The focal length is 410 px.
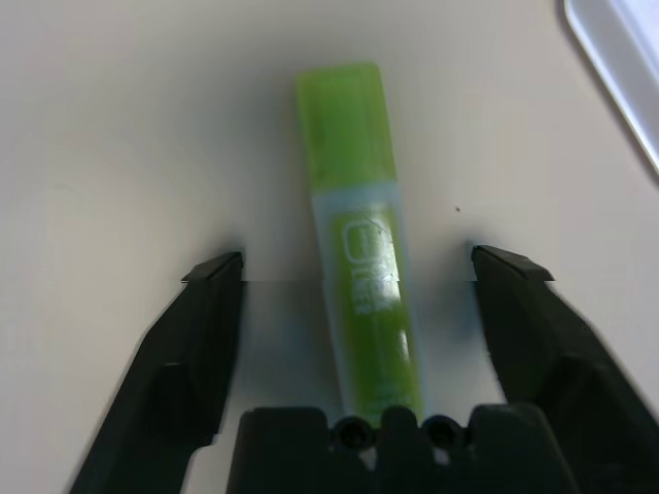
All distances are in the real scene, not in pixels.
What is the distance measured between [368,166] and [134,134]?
7.1 centimetres

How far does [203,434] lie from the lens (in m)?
0.087

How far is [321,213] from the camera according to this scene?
4.48 inches

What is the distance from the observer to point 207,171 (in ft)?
0.402

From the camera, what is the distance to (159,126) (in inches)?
4.80

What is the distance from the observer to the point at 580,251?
4.89 inches

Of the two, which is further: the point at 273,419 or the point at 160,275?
the point at 160,275

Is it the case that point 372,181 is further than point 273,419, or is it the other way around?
point 372,181

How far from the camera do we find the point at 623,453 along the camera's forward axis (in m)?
0.065

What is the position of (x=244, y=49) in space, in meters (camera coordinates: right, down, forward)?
(-0.025, -0.059, 0.120)

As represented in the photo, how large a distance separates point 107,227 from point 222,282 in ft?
0.158

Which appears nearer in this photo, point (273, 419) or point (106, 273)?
point (273, 419)

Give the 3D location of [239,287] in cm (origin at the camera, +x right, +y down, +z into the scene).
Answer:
(-2.6, 1.1, 11.7)

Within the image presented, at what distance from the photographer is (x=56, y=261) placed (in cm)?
12.4

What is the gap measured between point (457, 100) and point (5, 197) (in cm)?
14.0

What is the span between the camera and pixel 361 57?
0.121m

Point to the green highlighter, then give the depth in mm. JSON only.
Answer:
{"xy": [360, 268], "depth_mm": 111}

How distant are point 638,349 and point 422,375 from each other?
0.224ft
